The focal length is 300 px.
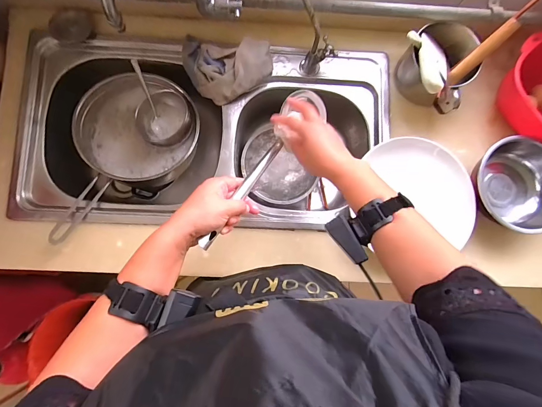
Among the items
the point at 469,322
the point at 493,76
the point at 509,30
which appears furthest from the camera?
the point at 493,76

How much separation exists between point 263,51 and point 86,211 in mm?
469

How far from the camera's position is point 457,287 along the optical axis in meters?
0.306

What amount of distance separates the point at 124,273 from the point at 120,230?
330 millimetres

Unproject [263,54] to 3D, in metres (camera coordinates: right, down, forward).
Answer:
(-0.015, -0.295, 0.602)

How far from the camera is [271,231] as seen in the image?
61.6cm

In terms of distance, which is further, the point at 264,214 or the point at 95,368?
the point at 264,214

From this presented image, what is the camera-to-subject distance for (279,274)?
43.5 cm

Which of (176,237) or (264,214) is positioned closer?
(176,237)

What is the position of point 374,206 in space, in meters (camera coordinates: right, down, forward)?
(0.131, 0.004, 0.388)

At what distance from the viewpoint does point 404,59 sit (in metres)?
0.635

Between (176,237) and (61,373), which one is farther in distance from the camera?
(176,237)

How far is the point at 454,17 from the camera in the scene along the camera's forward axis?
0.563 metres

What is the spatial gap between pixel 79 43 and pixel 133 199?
0.343m

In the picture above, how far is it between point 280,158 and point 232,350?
0.570m

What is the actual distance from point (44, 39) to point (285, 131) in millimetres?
552

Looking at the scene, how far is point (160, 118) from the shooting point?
684mm

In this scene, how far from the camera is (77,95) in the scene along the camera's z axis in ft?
2.140

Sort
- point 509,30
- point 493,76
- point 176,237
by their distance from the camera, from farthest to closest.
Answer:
point 493,76 → point 509,30 → point 176,237

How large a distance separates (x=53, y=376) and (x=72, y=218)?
37.7 cm

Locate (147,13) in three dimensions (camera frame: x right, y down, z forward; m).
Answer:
(-0.261, -0.400, 0.643)

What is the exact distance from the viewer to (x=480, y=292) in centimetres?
29.2

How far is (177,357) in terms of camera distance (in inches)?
8.72
